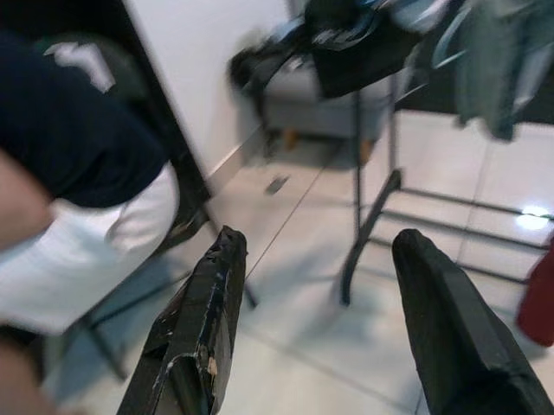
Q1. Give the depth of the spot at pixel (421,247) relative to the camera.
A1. The camera sees the spot at pixel (421,247) at a depth of 3.6 in.

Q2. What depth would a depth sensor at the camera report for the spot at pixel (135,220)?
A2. The depth of the spot at pixel (135,220) is 24.8 in.

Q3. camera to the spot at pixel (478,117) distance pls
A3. From where the picture was taken, the spot at pixel (478,117) is about 20.7 in away.

